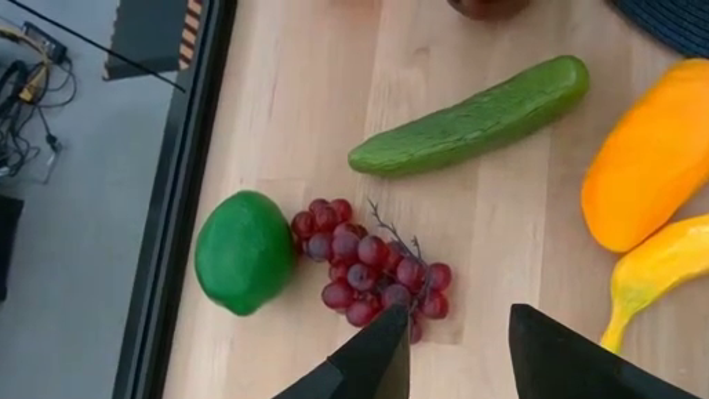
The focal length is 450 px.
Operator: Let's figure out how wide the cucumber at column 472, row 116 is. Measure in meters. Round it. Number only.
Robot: 0.03
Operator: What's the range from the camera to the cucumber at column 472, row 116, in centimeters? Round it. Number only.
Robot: 28
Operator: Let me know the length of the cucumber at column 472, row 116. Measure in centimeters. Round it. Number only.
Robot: 15
